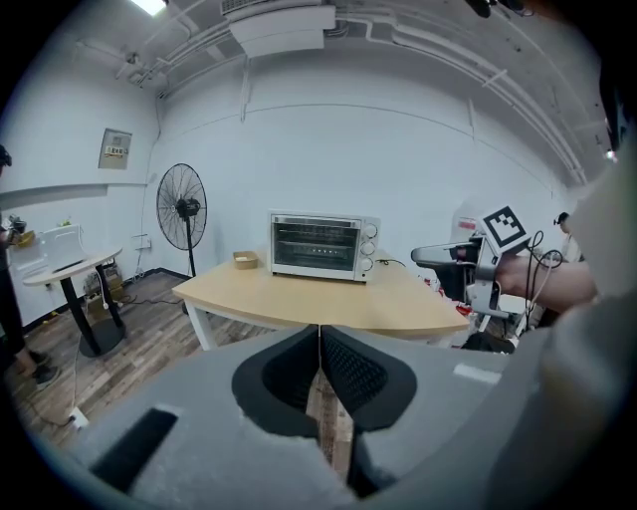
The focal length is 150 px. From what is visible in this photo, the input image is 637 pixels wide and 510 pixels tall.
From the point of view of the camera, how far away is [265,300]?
0.441 meters

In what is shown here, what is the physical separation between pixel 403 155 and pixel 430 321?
1480 millimetres

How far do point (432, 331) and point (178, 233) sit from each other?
6.233ft

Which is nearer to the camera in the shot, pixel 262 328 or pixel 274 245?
pixel 274 245

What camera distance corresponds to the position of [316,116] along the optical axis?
46.51 inches

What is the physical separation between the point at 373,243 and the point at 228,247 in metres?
1.622

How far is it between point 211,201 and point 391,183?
6.337 feet

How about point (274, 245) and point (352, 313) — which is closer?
point (352, 313)

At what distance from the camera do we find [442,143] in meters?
1.088

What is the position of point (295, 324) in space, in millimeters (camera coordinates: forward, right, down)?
(367, -60, 187)

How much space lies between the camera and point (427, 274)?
1.408 m

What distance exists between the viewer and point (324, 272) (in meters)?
0.583

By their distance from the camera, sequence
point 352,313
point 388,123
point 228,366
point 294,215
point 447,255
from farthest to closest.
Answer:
1. point 388,123
2. point 294,215
3. point 352,313
4. point 447,255
5. point 228,366

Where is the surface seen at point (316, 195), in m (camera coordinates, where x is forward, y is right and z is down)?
(1.356, -0.020, -0.533)

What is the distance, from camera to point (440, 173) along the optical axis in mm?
1166

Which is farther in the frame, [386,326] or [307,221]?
[307,221]

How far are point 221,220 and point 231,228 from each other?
16.4 cm

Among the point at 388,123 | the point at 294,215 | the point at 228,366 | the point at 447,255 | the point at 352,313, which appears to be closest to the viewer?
the point at 228,366

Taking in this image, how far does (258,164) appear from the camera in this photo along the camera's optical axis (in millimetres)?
1339

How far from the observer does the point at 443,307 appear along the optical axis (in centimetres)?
43.2

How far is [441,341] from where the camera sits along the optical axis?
1.208ft

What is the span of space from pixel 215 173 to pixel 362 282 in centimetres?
186.6

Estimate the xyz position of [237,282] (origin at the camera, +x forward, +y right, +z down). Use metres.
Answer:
(0.530, -0.310, 0.115)
